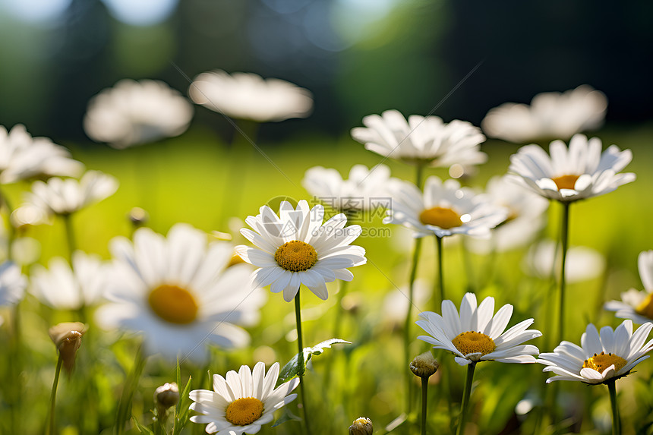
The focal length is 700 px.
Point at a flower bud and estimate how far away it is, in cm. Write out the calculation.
Location: (67, 342)
Opposite edges: (67, 322), (68, 374)
Size in pixels = sqrt((68 - 67)**2 + (374 - 322)**2) = 52 px
Real size ~ 1.6 cm
Depth = focal length * real size / size in pixels = 700 * 1.6 / 52 = 21.5 cm
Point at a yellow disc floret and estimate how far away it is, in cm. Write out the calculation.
Location: (173, 304)
Opposite edges: (149, 293), (197, 315)
Size in pixels = sqrt((197 - 149)**2 + (315 - 293)**2) = 53 px
Real size ~ 1.5 cm
Depth = focal length * real size / size in pixels = 700 * 1.5 / 53 = 19.8 cm
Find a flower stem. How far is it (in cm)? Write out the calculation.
Location: (410, 319)
Opposite edges: (407, 411), (416, 238)
Size in pixels = sqrt((416 - 407)**2 + (411 - 238)**2) = 173 px
Real size ~ 6.7 cm
Depth = focal length * real size / size in pixels = 700 * 6.7 / 173 = 27.1 cm
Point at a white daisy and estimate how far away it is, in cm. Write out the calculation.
Location: (180, 292)
Opposite edges: (111, 271), (257, 316)
Size in pixels = sqrt((257 - 111)**2 + (316 - 271)**2) = 153 px
Real size ~ 4.6 cm
Depth = focal length * real size / size in pixels = 700 * 4.6 / 153 = 21.0 cm
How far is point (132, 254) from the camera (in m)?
0.208
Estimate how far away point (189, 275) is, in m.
0.218
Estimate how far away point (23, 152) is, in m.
0.280
